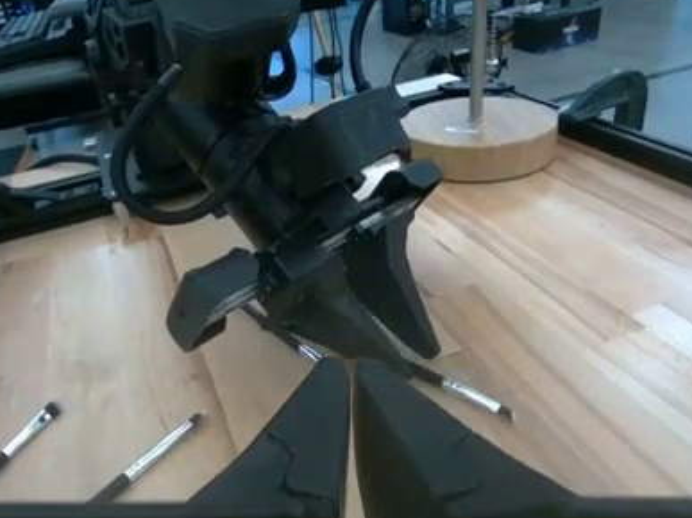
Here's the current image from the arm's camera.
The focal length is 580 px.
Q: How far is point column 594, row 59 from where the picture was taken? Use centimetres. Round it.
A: 366 centimetres
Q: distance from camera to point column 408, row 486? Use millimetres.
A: 71 millimetres
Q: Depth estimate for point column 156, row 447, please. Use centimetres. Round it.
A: 28 centimetres
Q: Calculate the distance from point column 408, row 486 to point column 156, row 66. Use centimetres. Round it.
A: 30 centimetres
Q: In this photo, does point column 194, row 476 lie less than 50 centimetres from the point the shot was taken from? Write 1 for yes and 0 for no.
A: 1
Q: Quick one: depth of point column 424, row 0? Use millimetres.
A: 4265 millimetres
